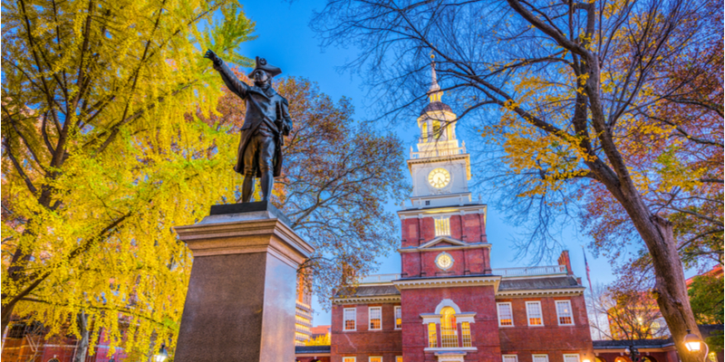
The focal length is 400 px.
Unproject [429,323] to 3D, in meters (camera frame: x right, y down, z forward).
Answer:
(4.88, 10.45, 29.09)

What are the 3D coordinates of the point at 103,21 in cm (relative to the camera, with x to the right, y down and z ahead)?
(-400, -247, 615)

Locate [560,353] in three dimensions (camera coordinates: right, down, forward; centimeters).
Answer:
(1476, 1286, 2961)

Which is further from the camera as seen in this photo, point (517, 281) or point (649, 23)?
point (517, 281)

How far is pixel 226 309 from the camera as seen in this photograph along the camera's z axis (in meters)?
4.14

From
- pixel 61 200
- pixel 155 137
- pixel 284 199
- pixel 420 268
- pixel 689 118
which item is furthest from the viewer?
pixel 420 268

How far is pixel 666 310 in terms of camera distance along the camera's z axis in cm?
739

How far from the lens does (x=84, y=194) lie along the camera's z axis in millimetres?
5355

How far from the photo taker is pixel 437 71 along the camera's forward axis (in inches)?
385

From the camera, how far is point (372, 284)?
117 feet

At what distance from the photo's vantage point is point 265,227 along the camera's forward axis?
428cm

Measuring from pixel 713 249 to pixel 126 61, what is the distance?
19036 millimetres

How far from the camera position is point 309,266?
14.6 m

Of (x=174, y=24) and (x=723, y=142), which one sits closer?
(x=174, y=24)

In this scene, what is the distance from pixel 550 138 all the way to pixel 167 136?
24.8 feet

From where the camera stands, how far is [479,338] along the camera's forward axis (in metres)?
27.8

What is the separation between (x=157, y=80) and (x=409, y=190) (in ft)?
34.1

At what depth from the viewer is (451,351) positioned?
27.6 m

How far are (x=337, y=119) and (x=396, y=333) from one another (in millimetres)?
23033

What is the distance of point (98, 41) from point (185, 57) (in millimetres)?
1293

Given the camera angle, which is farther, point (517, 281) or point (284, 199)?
point (517, 281)

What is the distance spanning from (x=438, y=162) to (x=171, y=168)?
3060 centimetres

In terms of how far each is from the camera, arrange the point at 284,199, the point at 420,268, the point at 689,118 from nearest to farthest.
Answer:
the point at 689,118 < the point at 284,199 < the point at 420,268
